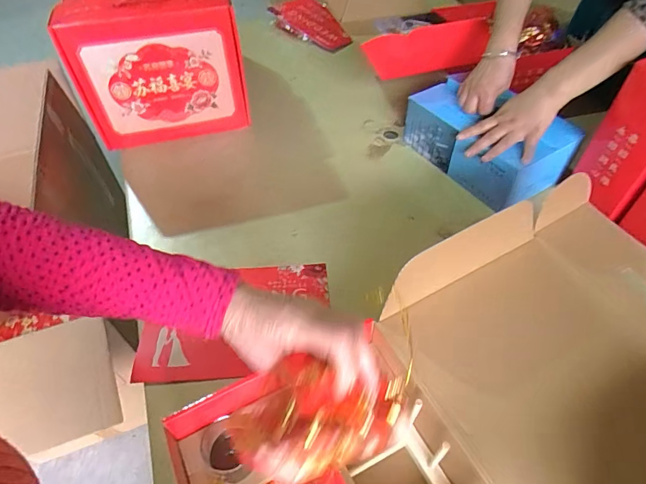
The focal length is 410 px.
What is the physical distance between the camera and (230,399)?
511 mm

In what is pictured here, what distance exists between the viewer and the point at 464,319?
53.6 cm

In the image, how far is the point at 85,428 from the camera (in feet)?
2.289

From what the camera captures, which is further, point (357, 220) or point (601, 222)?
point (357, 220)

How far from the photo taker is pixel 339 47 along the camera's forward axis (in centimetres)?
124.0

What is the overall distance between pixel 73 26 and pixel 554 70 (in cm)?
87.5

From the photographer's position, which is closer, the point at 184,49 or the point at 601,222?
the point at 601,222

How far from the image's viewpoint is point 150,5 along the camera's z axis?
779 millimetres

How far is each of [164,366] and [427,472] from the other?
39.3cm

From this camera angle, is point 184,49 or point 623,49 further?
point 184,49

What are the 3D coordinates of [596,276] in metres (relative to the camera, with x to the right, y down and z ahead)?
(0.361, 0.046, 0.539)

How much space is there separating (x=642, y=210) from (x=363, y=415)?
0.642 m

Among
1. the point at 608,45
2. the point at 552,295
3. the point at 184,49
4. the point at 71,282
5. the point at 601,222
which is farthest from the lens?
the point at 184,49

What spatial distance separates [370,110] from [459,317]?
641mm

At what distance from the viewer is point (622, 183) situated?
2.278 feet

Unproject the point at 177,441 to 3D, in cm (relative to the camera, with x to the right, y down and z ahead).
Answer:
(-17.2, 23.7, 48.4)

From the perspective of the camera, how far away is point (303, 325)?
0.320 meters

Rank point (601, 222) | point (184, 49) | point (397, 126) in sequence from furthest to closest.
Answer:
1. point (397, 126)
2. point (184, 49)
3. point (601, 222)

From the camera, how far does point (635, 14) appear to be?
24.21 inches

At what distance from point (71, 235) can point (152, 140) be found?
0.652 metres

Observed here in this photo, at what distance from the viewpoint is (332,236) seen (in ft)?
2.562

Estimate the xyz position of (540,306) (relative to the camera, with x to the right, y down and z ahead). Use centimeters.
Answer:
(28.2, 8.4, 52.8)

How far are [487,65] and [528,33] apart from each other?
1.241 ft
